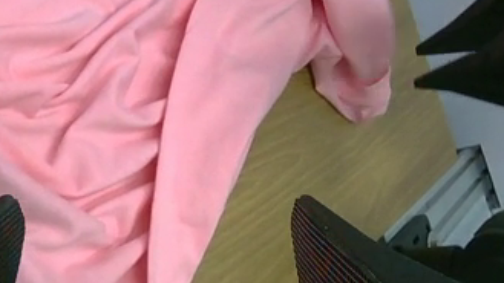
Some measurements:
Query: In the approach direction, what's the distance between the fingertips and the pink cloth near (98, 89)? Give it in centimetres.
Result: 16.5
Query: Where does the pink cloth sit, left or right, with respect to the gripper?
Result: left
